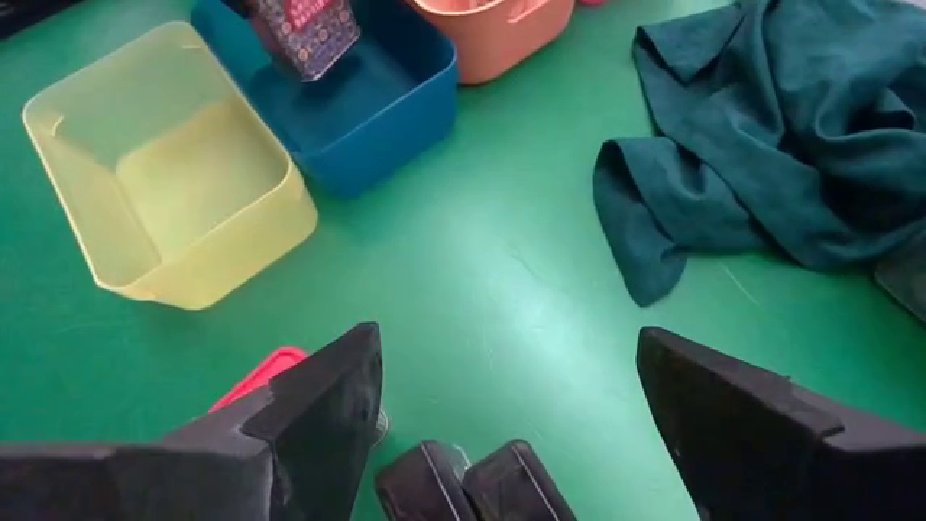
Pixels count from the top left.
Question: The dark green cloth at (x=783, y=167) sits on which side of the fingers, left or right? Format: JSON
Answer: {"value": "right"}

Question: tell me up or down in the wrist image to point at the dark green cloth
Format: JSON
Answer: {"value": "up"}

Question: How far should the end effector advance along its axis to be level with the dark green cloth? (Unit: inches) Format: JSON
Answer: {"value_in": 7.0}

